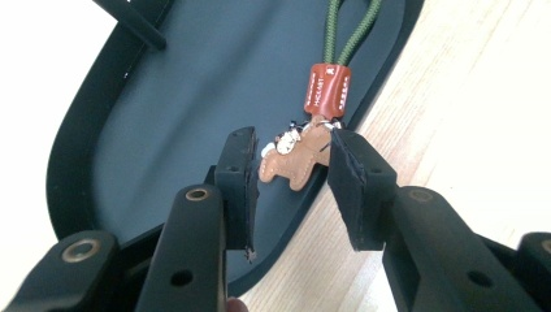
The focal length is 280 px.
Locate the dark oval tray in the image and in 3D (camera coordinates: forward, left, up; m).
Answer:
[161,103], at (0.198, 0.080, 0.037)

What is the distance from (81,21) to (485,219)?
0.311 meters

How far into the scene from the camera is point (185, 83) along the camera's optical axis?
197mm

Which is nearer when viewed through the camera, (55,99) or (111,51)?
(111,51)

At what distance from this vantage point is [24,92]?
0.666 feet

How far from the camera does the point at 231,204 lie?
82 millimetres

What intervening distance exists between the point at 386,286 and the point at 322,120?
0.389 ft

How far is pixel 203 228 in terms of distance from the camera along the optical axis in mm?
64

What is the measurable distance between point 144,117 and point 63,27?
0.089 meters

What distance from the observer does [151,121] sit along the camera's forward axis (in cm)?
19.8

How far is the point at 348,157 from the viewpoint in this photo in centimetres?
9.2

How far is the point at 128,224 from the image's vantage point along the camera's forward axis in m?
0.198

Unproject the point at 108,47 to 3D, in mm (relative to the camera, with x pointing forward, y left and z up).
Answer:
(171, 102, 66)

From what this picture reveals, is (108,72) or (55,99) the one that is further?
(55,99)

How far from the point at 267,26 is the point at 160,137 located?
4.20 inches

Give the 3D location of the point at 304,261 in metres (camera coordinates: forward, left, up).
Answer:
(0.191, -0.020, -0.072)

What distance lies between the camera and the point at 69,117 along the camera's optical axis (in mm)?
170
